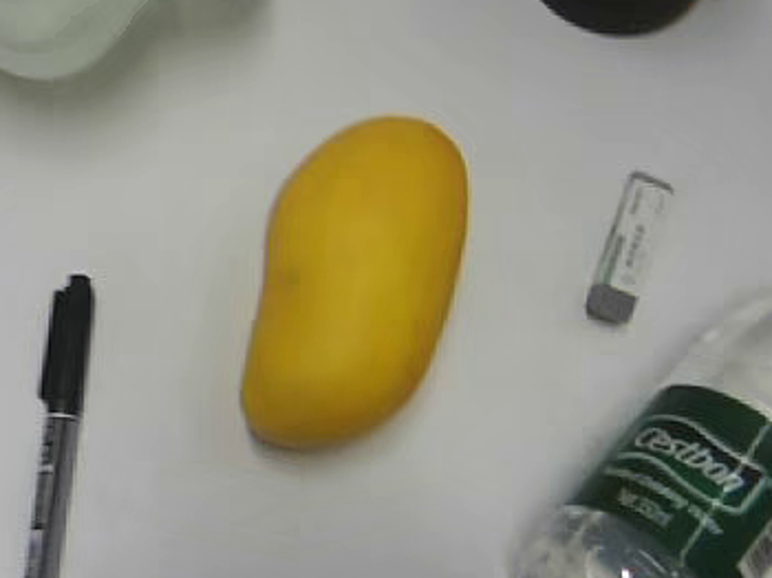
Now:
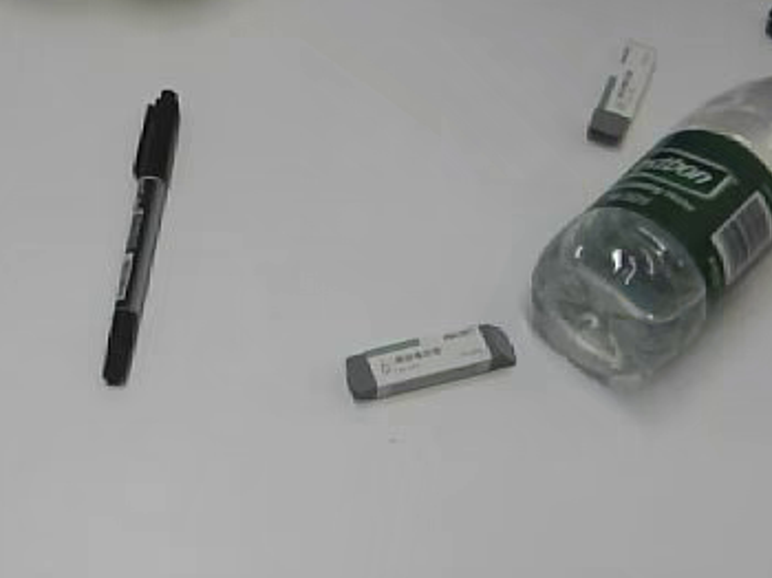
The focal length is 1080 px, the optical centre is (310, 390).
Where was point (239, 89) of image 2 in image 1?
[165, 253]
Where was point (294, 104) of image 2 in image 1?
[233, 275]
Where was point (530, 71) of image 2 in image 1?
[520, 212]
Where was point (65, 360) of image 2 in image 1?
out of view
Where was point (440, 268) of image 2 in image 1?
[407, 516]
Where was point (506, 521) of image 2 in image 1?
out of view
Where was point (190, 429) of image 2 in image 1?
out of view
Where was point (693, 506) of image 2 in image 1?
out of view
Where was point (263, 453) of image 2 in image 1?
out of view
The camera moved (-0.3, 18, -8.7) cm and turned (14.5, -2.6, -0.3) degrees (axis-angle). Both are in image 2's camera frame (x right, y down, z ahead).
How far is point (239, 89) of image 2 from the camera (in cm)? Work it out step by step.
Same point in image 1: (165, 253)
Lens distortion: small
Without the rotation = (165, 253) rotated by (-14.5, 2.6, 0.3) degrees = (215, 527)
Parallax in y = 527 - 89 = 438 px
Pixels from centre = 527 - 390 = 137 px
Depth = (focal length * move down - pixels from centre * move ahead) / parallax = (1080 * 18 - 137 * (-8.7)) / 438 = (19440 - (-1191.9)) / 438 = 20631.9 / 438 = 47.1 cm
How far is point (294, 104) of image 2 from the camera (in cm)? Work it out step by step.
Same point in image 1: (233, 275)
Lens distortion: small
Without the rotation = (233, 275) rotated by (-14.5, 2.6, 0.3) degrees = (282, 550)
Parallax in y = 550 - 104 = 446 px
Pixels from centre = 550 - 390 = 160 px
Depth = (focal length * move down - pixels from centre * move ahead) / parallax = (1080 * 18 - 160 * (-8.7)) / 446 = (19440 - (-1392)) / 446 = 20832 / 446 = 46.7 cm
